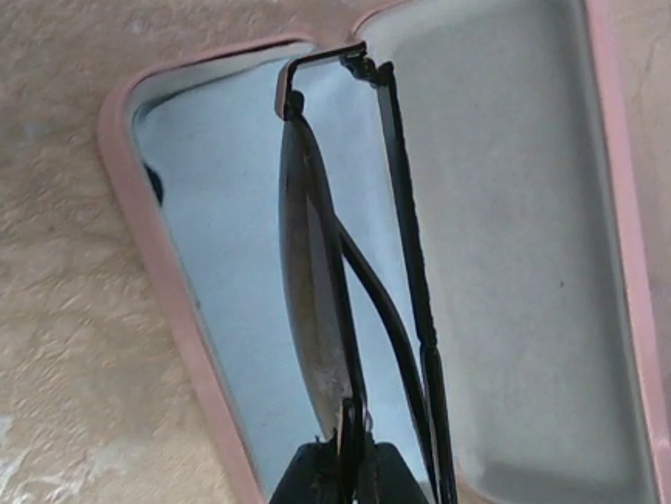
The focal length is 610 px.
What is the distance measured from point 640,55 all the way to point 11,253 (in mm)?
314

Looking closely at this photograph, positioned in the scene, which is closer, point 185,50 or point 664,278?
point 185,50

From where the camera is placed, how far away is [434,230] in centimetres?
18.7

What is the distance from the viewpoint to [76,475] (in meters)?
0.146

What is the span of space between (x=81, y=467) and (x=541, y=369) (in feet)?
0.427

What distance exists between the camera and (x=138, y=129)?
150mm

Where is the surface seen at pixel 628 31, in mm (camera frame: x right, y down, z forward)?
(150, -112, 307)

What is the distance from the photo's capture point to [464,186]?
0.176 metres

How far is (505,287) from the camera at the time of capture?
179 mm

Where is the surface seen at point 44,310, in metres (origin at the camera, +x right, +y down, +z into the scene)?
(-0.067, 0.014, 0.140)

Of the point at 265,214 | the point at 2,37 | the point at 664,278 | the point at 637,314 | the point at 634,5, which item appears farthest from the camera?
the point at 664,278

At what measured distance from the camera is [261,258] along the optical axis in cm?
17.6

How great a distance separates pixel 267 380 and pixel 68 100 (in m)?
0.093

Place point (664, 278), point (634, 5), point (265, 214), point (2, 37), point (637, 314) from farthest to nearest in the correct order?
point (664, 278) → point (634, 5) → point (265, 214) → point (637, 314) → point (2, 37)

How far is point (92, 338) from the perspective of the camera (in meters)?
0.147

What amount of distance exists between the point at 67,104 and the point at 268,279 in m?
0.071

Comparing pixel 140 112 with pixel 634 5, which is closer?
pixel 140 112

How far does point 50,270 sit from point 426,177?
0.106 meters

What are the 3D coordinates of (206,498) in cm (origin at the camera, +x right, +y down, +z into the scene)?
(-3.6, 6.9, 16.9)

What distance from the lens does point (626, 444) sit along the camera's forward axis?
169 millimetres

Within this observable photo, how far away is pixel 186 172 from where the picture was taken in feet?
0.520

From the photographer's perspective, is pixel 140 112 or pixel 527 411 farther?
pixel 527 411

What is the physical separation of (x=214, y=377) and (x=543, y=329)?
9.6 centimetres
